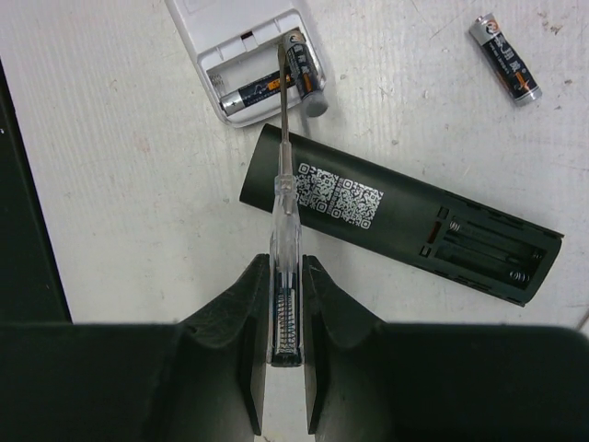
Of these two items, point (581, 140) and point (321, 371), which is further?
point (581, 140)

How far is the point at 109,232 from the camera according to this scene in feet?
0.656

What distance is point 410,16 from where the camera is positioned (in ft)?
0.534

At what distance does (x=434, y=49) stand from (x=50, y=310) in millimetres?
254

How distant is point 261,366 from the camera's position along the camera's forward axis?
3.79 inches

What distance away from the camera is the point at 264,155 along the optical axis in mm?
168

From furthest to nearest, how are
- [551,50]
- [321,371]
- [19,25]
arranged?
[19,25] → [551,50] → [321,371]

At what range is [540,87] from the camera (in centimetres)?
16.3

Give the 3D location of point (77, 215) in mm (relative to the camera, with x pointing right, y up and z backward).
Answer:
(-120, 2, -200)

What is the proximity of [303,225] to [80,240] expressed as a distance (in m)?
0.128

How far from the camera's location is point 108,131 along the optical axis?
18.8 cm

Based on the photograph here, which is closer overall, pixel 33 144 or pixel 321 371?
pixel 321 371

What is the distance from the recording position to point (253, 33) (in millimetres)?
157

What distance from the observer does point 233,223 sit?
0.192m

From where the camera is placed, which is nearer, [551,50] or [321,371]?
[321,371]

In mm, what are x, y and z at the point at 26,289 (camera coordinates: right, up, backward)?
(-158, -41, -213)

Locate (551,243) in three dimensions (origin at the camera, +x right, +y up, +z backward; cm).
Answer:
(11.9, -1.1, -16.5)

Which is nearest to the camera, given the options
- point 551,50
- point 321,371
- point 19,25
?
point 321,371

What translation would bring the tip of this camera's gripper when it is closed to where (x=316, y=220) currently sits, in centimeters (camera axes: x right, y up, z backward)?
(1.4, 1.8, -2.2)

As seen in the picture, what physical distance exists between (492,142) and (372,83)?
64 millimetres

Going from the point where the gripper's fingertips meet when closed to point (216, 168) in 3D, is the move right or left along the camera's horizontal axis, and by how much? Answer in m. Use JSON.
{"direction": "left", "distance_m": 0.036}

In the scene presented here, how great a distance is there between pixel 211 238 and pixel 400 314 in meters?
0.109

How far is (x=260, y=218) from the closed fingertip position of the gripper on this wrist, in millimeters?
47

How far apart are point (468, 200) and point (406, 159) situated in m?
0.034

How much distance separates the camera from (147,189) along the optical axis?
0.193m

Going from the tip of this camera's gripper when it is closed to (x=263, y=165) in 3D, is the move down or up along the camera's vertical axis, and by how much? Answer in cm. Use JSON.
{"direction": "up", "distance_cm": 4.4}

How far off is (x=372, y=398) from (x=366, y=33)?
16.6cm
